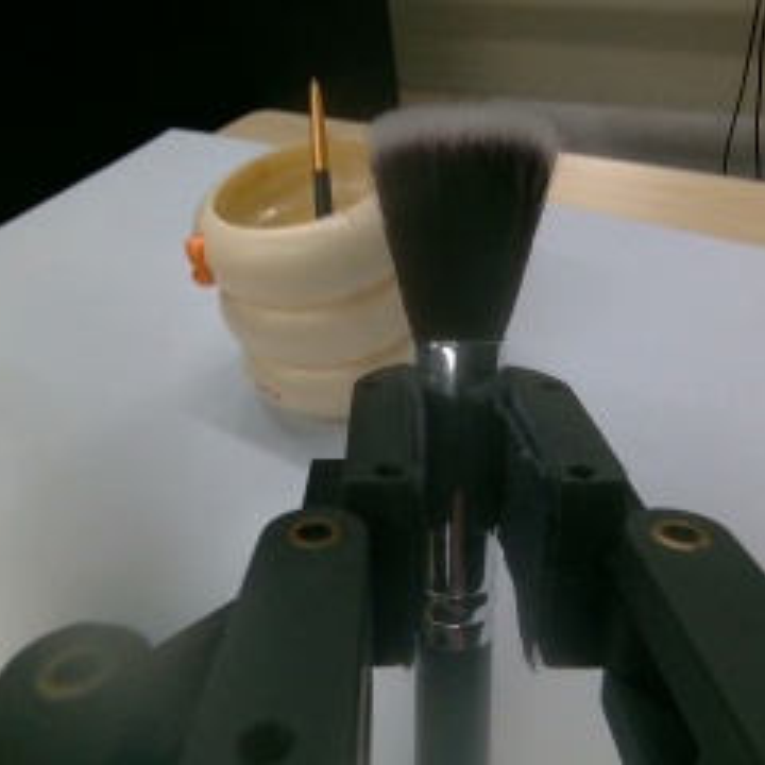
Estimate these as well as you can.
Edge to edge, how wide is the bristles at [463, 224], in mm? Roughly is fine. Number only. -> 19
Can you tell how far the bristles at [463, 224] is from the camera, in mm? Roughly is fine. Number only. -> 82
Distance from the shiny metal ferrule at [460, 368] to the bristles at [463, 224], in mm? Roughly is fine. Number only. -> 18
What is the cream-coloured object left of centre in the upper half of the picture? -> It is a round cup-like container with bulging, stacked rings and a small orange detail on its side.
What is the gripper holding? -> A makeup-style brush with dark, pale-tipped bristles
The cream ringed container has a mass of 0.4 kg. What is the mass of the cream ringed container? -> 0.4 kg
Could you tell me how long the bristles at [463, 224] is in the real world, in mm? Roughly is fine. Number only. -> 28
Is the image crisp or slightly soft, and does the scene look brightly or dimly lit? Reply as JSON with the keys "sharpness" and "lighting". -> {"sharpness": "slightly soft", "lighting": "dim"}
